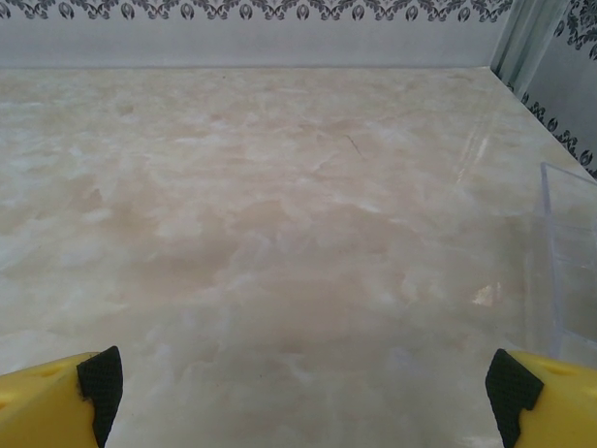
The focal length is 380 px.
Between the point at (235,24) and the point at (424,321), which is at greater depth? point at (235,24)
State how much farther from the camera the point at (458,227) is than the point at (164,418). Give it in centimetres. Roughly is fine. 9
For the point at (209,425) and the point at (517,118), which is farther from the camera? point at (517,118)
So how far is the point at (4,279) from the point at (424,321)? Give it in centimetres. Roughly is fine. 23
